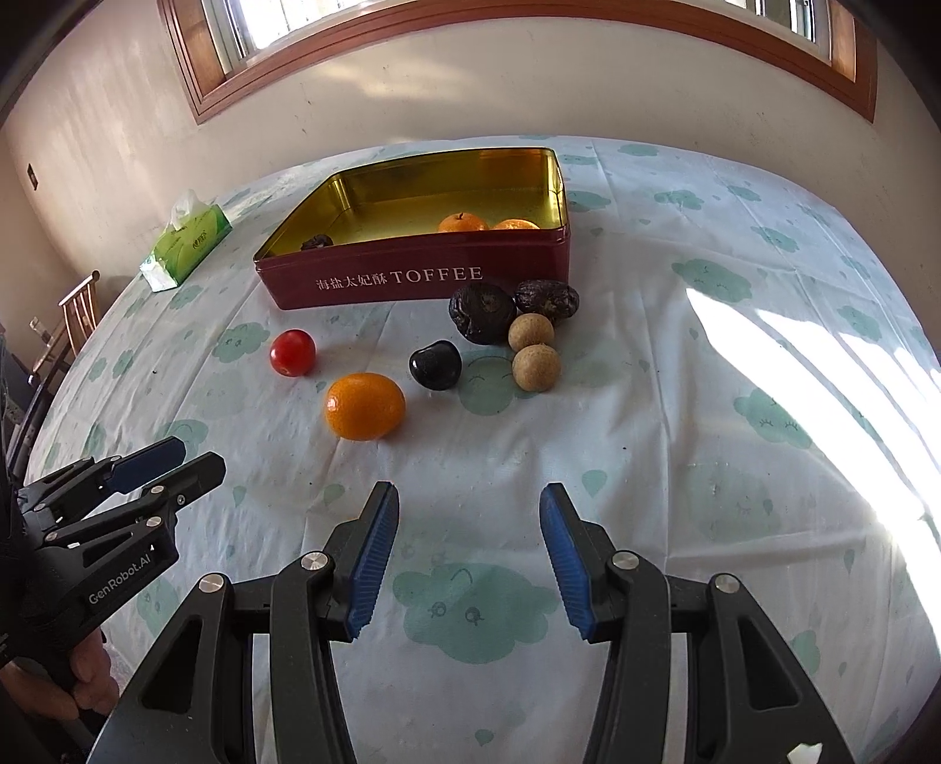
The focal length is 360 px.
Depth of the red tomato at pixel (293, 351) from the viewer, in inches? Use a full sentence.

The z-distance from the camera to the red tomato at pixel (293, 351) is 8 inches.

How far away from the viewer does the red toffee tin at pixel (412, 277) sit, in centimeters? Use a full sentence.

In camera coordinates, the red toffee tin at pixel (412, 277) has a depth of 23 centimeters.

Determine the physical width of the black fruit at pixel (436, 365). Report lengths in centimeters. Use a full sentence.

The width across the black fruit at pixel (436, 365) works out to 3 centimeters.

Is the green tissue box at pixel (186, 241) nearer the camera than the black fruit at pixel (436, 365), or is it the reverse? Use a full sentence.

The nearer to the camera, of the green tissue box at pixel (186, 241) and the black fruit at pixel (436, 365), is the black fruit.

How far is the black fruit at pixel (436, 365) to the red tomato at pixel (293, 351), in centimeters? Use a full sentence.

The black fruit at pixel (436, 365) and the red tomato at pixel (293, 351) are 9 centimeters apart.

